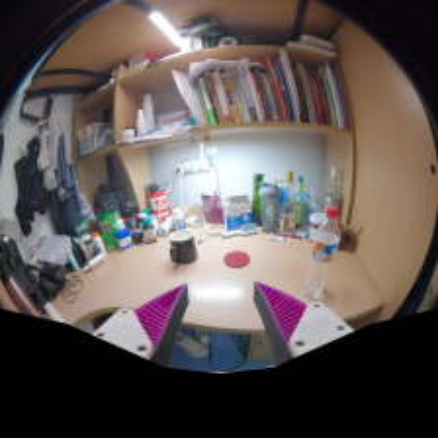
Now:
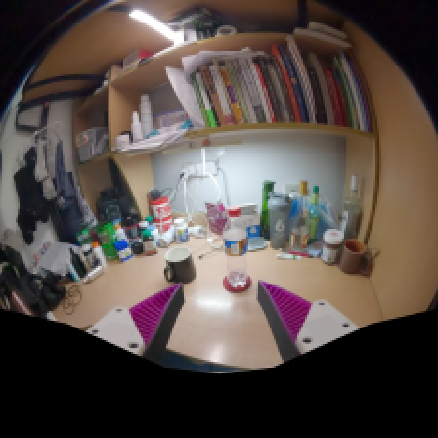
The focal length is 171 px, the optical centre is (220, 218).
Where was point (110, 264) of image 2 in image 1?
[110, 254]
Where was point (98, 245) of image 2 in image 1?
[98, 235]
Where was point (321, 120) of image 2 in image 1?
[304, 120]
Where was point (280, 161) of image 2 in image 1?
[268, 157]
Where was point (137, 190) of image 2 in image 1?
[137, 183]
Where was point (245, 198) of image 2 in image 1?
[237, 189]
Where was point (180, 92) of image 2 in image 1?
[185, 94]
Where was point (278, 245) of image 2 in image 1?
[269, 229]
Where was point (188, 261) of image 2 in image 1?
[191, 241]
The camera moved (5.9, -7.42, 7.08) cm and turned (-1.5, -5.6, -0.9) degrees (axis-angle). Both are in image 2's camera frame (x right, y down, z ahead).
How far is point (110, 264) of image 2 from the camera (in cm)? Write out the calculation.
Same point in image 1: (110, 254)
Lens distortion: too large to triangulate
Depth by eye ≈ 64.9 cm
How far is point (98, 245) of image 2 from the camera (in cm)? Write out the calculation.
Same point in image 1: (98, 235)
Lens distortion: too large to triangulate
Depth by eye ≈ 63.4 cm
